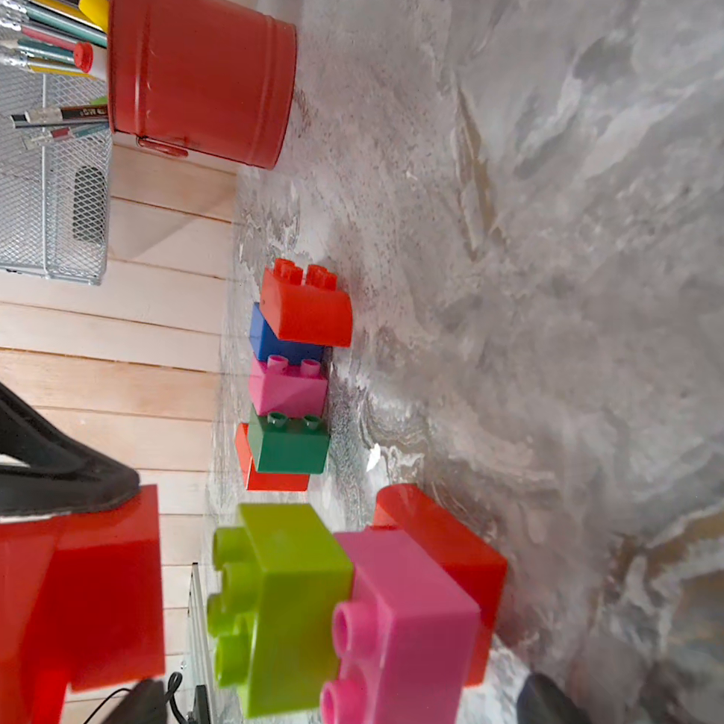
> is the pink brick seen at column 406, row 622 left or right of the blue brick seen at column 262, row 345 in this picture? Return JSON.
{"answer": "right"}
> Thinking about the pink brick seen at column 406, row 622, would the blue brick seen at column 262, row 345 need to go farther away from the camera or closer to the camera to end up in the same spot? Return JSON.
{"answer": "closer"}
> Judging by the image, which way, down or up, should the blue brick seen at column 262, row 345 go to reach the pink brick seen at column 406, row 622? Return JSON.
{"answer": "down"}
